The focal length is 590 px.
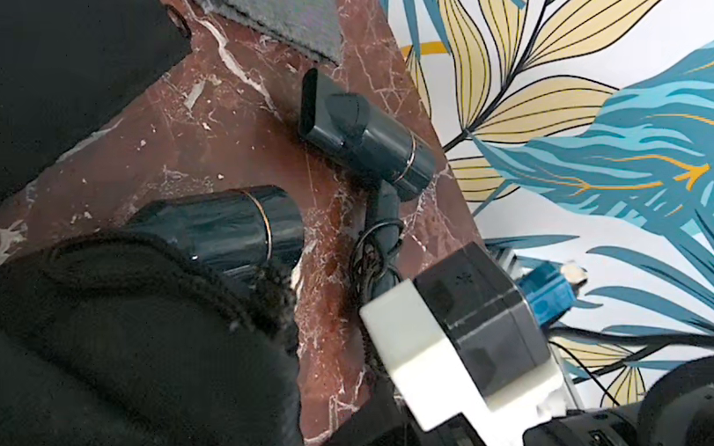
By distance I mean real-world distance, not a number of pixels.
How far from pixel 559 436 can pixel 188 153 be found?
309 millimetres

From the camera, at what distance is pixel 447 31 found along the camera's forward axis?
783mm

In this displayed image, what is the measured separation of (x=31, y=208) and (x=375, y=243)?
0.31 metres

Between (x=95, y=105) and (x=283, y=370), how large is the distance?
13.00 inches

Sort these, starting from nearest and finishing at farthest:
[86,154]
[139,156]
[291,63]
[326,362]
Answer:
[86,154], [139,156], [326,362], [291,63]

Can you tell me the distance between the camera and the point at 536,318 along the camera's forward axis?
7.49 inches

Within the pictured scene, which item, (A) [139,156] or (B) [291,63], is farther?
(B) [291,63]

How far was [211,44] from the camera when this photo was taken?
48.8 centimetres

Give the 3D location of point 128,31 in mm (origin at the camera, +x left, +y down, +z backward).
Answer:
(168, -131, -401)

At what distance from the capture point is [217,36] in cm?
49.5

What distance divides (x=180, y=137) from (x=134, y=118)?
0.04m

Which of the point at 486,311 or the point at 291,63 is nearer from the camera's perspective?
the point at 486,311

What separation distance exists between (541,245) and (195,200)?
595 millimetres

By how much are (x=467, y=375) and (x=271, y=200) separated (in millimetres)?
260

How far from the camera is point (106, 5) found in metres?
0.39

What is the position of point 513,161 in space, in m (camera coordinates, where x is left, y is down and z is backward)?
(-0.200, -0.082, -0.826)

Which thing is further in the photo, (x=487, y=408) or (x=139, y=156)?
(x=139, y=156)

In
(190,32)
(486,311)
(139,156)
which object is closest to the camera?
(486,311)

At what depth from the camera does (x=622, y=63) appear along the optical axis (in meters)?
0.71

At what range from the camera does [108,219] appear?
382mm

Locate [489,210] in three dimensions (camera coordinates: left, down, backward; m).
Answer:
(-0.177, -0.022, -0.876)

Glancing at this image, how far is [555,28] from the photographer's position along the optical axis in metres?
0.72

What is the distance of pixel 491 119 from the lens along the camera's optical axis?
81.0cm
